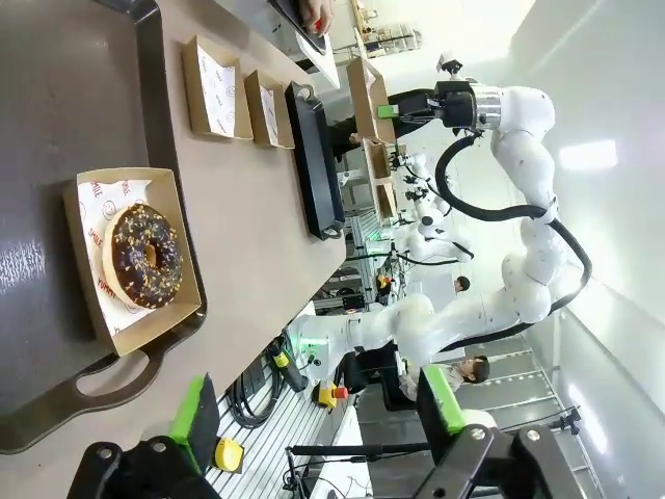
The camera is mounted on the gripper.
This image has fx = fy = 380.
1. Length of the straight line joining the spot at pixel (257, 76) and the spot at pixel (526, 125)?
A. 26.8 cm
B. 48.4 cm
B
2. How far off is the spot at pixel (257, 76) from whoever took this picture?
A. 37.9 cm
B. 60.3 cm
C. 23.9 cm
B
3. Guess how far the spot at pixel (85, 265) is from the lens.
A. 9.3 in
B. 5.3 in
A
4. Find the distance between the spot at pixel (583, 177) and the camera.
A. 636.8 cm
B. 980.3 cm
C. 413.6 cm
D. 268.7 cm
D
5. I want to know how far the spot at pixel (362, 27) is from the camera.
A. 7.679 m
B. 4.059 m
B
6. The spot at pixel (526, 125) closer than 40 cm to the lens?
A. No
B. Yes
A
